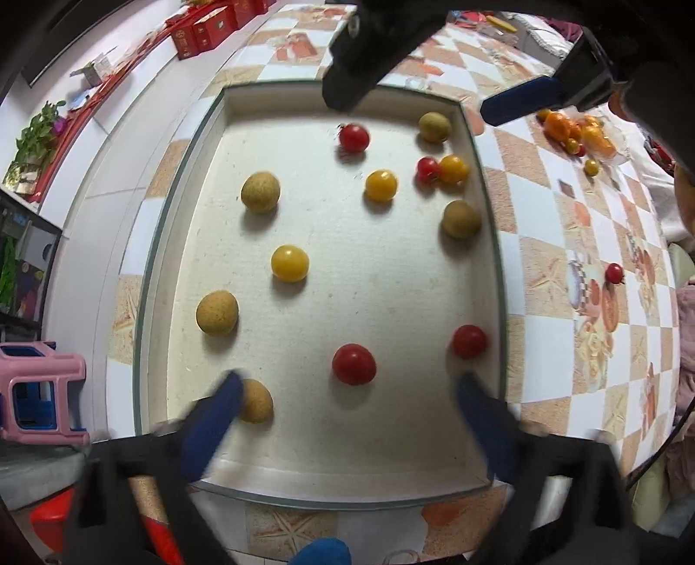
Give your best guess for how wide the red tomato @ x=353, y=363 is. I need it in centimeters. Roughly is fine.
2 cm
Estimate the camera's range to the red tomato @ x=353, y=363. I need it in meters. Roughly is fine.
0.14 m
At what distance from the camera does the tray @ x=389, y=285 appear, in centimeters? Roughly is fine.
16 cm
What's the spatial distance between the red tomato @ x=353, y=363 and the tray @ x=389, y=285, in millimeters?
55 mm
